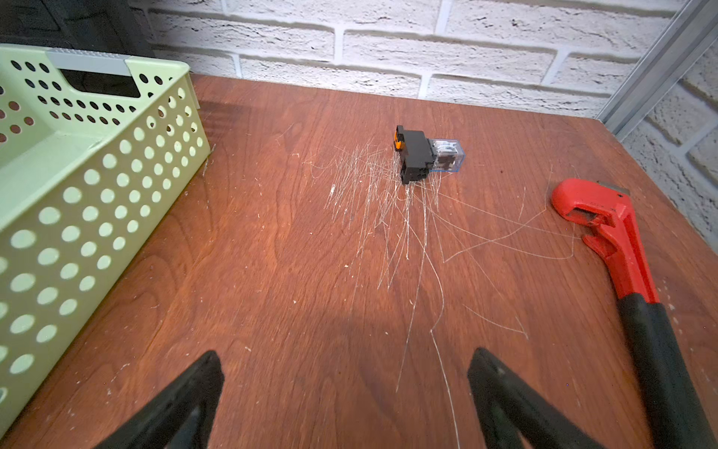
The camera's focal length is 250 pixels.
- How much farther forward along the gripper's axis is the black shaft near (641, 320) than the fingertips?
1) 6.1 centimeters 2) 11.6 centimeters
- 1) 6.1 centimeters
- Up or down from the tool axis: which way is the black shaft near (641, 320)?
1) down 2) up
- 1) down
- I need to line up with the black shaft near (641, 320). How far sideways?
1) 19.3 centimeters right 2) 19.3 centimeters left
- 1) 19.3 centimeters right
